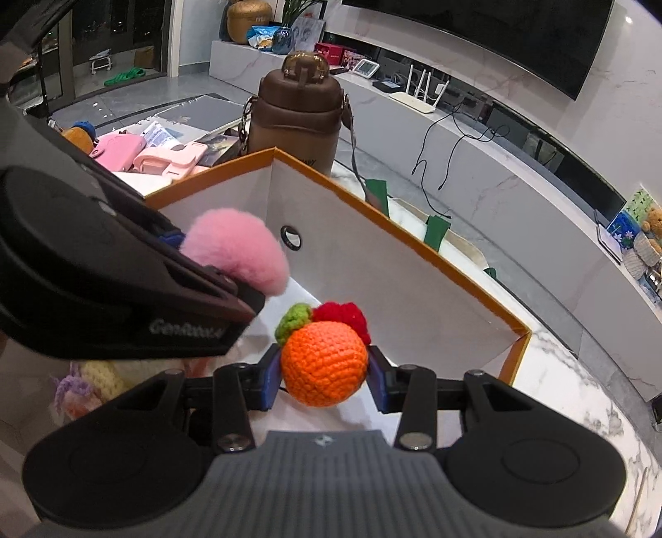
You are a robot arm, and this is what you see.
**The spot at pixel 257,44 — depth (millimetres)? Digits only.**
1491

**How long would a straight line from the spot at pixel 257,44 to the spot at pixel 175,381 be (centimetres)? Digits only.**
208.7

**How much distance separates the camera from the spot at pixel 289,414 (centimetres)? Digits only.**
20.5

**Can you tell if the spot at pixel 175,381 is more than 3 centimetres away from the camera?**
yes

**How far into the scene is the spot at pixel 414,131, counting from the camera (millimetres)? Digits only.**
1152

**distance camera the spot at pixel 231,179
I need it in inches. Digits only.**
7.8

